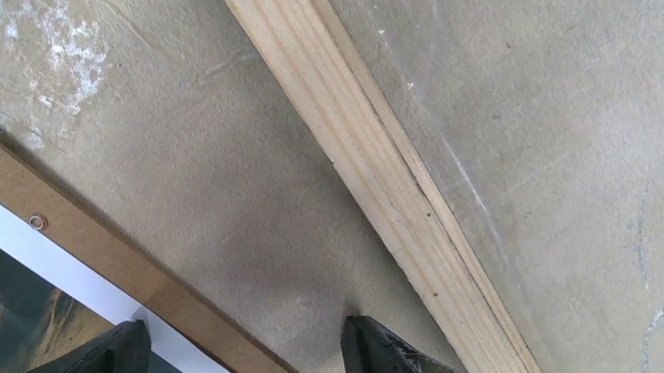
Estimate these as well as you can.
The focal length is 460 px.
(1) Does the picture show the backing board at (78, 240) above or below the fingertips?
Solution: Above.
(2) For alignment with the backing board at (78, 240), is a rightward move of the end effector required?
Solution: No.
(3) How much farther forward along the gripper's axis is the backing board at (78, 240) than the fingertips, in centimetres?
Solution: 1.4 cm.
